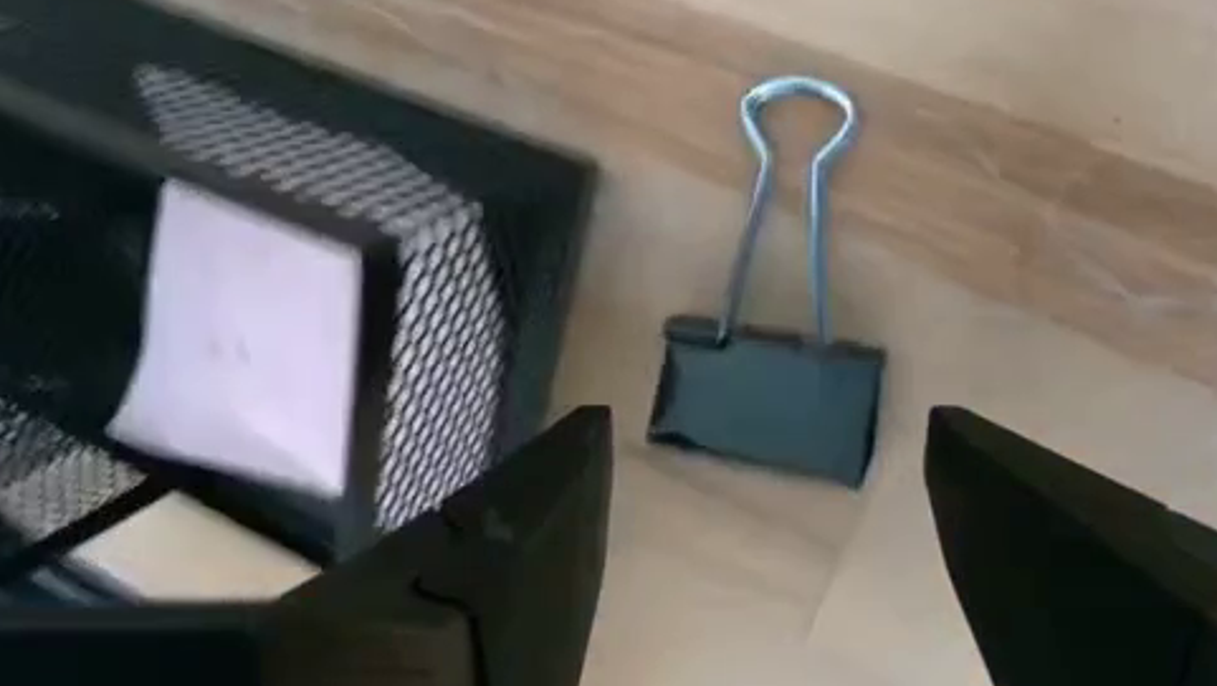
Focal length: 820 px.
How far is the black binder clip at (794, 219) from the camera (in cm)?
11.7
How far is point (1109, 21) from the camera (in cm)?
9.6
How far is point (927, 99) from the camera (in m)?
0.105
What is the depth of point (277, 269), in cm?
13.3
